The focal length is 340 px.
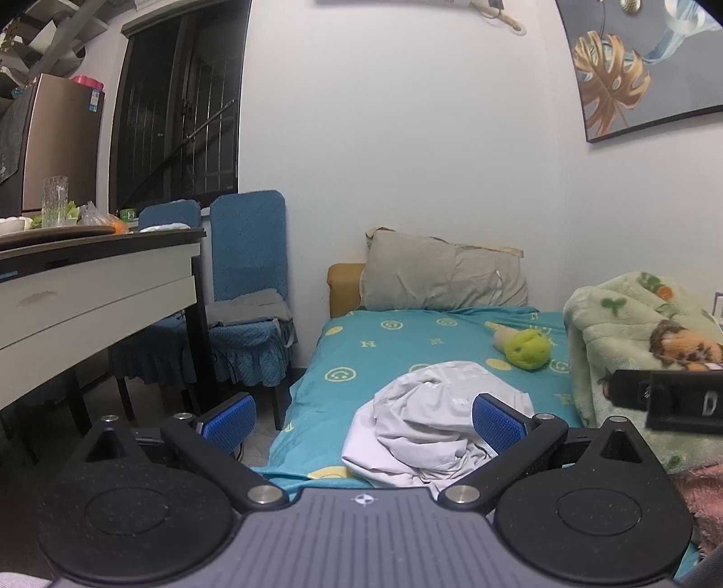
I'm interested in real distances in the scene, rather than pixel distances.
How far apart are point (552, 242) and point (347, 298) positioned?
3.403 feet

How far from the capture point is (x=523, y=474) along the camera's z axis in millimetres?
69

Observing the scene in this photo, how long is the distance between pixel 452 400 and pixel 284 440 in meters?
0.299

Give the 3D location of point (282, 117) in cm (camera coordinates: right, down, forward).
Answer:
(-38.5, -91.2, 133.1)

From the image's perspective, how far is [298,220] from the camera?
1447mm

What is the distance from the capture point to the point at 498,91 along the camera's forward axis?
1.272 m

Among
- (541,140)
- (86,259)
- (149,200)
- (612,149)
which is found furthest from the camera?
(149,200)

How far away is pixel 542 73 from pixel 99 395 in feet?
9.307

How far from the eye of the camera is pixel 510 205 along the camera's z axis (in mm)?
1409

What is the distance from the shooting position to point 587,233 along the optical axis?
1.198 metres

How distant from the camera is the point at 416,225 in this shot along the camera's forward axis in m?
1.437

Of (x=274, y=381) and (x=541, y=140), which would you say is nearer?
(x=274, y=381)

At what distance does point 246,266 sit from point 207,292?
25.2cm

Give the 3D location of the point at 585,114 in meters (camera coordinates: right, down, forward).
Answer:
(0.925, -0.843, 0.997)

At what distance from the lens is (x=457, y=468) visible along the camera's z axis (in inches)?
15.77

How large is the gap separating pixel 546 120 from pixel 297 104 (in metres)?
1.218

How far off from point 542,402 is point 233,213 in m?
1.387

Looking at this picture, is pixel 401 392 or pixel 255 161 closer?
pixel 401 392

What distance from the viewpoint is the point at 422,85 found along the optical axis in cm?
128.5

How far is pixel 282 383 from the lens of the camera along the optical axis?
1.343 m

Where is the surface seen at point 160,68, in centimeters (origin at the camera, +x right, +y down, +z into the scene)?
(-120.8, -145.3, 129.3)

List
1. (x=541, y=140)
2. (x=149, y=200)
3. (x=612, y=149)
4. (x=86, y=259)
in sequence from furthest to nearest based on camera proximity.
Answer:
(x=149, y=200), (x=541, y=140), (x=612, y=149), (x=86, y=259)

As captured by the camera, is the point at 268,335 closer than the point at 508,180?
Yes
